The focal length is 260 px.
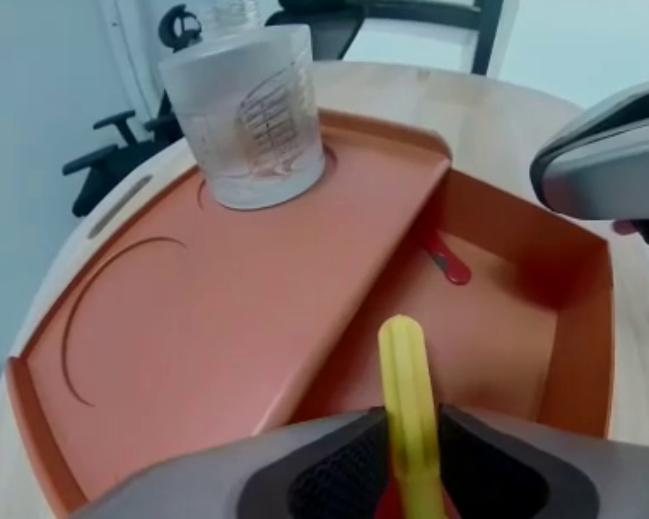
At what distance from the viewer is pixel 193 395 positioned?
0.08 m

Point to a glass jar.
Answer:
[245, 118]

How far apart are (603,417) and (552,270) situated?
117 millimetres

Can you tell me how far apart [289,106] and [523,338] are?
7.06 inches

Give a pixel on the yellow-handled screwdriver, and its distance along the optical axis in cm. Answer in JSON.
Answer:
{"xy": [409, 417], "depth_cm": 9.0}

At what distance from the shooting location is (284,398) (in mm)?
73

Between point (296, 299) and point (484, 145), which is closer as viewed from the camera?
point (296, 299)

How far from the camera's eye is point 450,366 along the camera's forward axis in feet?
0.41

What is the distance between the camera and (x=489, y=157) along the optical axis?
0.27 meters

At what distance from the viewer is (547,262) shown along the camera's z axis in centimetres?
13.4

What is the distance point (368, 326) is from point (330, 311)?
69 mm

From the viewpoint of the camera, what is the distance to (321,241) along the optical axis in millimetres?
110

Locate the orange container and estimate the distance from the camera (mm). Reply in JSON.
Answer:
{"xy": [576, 340], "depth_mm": 92}

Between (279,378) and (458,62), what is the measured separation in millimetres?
1413

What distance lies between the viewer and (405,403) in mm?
93

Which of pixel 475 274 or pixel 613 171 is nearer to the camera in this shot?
pixel 613 171

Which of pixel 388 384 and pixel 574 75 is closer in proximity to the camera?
pixel 388 384

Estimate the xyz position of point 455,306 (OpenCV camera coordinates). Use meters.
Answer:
(0.081, 0.030, 0.146)

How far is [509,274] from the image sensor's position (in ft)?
0.50

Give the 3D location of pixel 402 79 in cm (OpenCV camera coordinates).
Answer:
(14.9, -41.1, 50.6)
